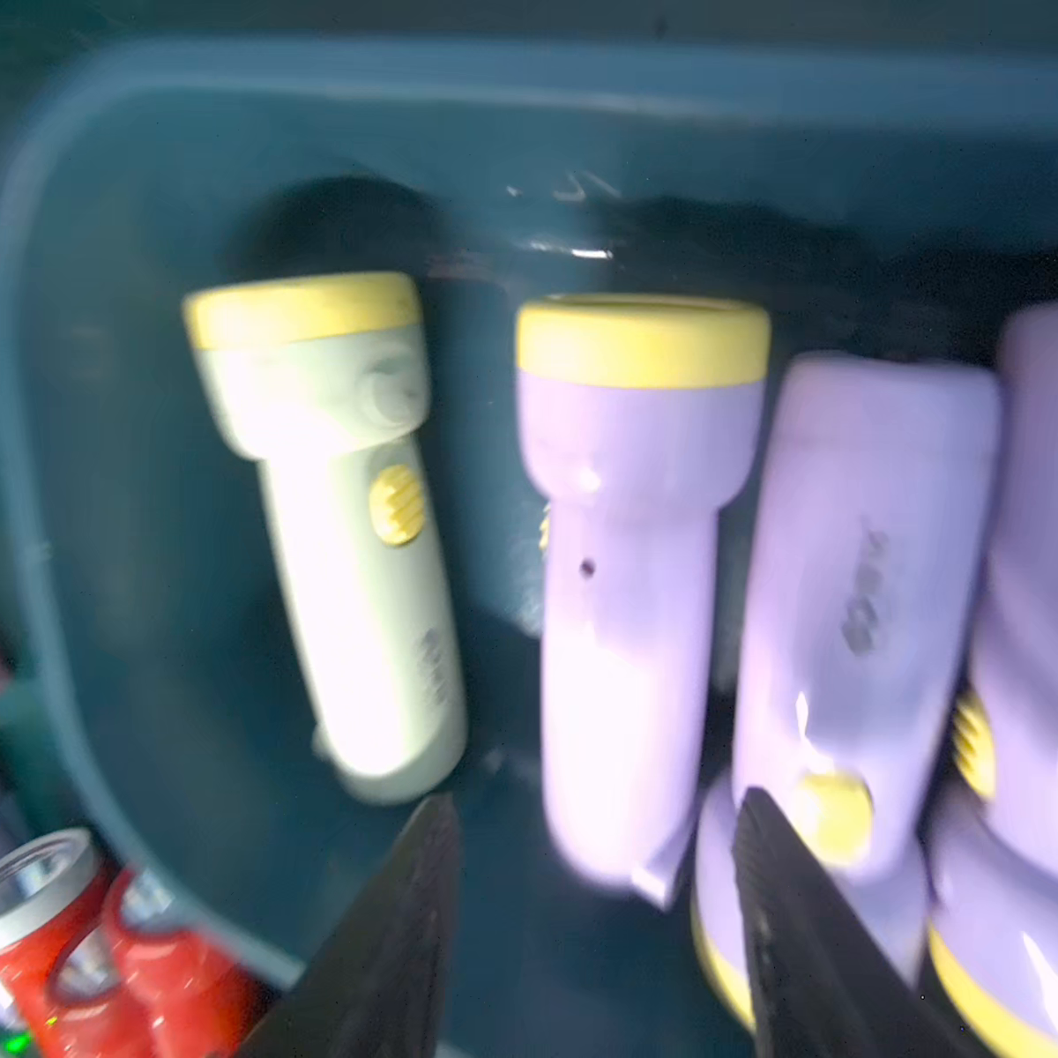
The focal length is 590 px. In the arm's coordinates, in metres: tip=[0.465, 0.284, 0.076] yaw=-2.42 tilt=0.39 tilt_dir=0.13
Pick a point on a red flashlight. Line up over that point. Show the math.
Red flashlight: pixel (194, 989)
Going straight down, the gripper lands at: (643, 753)
Error right in the image ≈ -0.156 m
Error up in the image ≈ -0.130 m
Image right, in the arm's axes = (cos(yaw), sin(yaw)) = (cos(-2.42), sin(-2.42)) = (-0.751, -0.661)
Image up, in the arm's axes = (-sin(yaw), cos(yaw)) = (0.661, -0.751)
Move = error right * image right + error up * image up = -0.156 * (-0.751, -0.661) + (-0.130) * (0.661, -0.751) = (0.031, 0.201) m
New position = tip + move = (0.465, 0.284) + (0.031, 0.201) = (0.496, 0.485) m
Length of the move = sqrt(0.031^2 + 0.201^2) = 0.203 m
Lined up before moving (within 0.02 m)? 0.203 >= 0.02, so no
